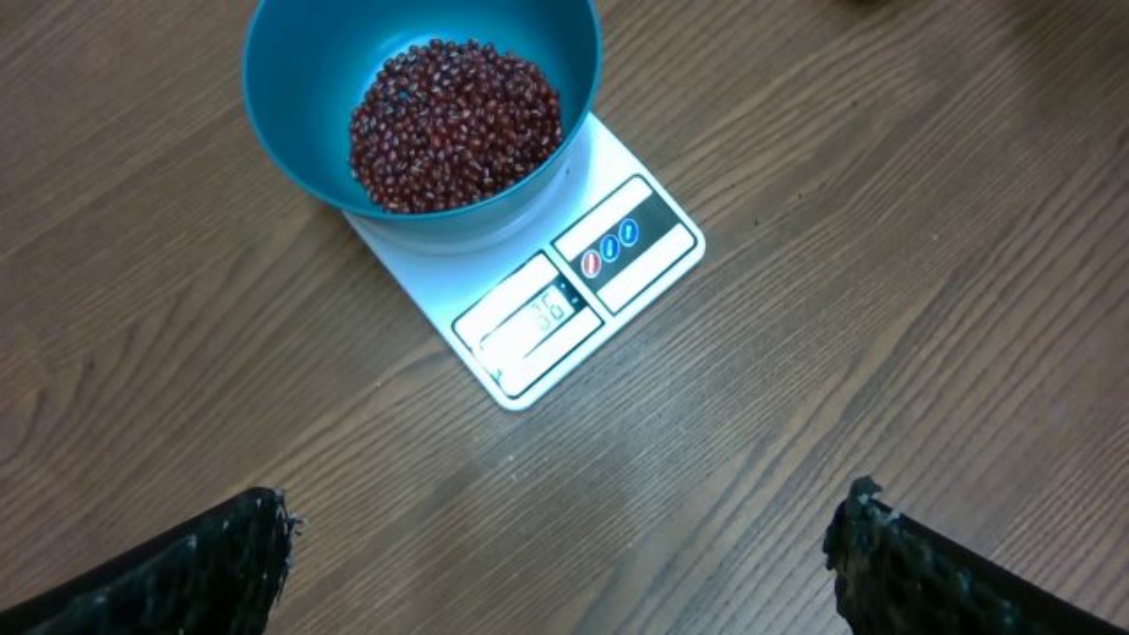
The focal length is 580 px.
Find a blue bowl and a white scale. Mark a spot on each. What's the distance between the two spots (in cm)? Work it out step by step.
Blue bowl: at (323, 43), depth ≈ 30.6 cm
White scale: at (526, 288), depth ≈ 32.5 cm
Gap in the image plane ≈ 17.0 cm
Depth gap = 32.5 - 30.6 = 1.9 cm
Total distance = √(gap in the image plane² + depth gap²) = √(17.0² + 1.9²) = 17.1 cm
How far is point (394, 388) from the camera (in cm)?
33.4
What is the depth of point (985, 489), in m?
0.317
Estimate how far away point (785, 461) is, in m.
0.322
